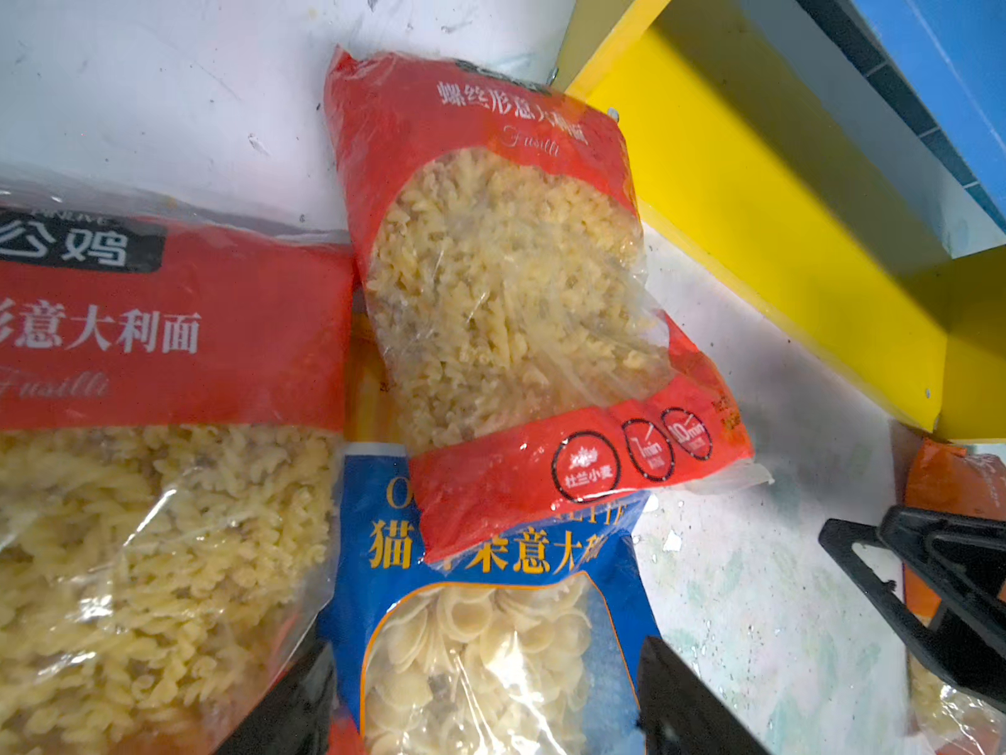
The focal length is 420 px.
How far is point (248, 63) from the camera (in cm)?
19.4
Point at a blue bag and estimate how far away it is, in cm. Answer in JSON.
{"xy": [488, 656], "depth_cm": 16.5}
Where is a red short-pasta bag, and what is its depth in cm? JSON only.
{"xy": [564, 404], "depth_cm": 14.5}
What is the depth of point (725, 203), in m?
0.314
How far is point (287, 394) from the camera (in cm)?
14.9
